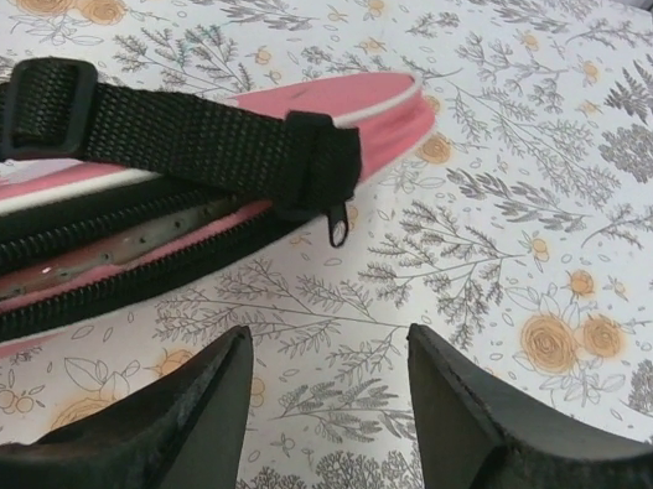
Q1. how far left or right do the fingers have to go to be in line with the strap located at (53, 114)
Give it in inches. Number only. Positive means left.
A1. 2.3

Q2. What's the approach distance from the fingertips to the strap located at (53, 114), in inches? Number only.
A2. 0.7

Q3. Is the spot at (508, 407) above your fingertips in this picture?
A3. no

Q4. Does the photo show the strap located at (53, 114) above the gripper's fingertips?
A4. yes

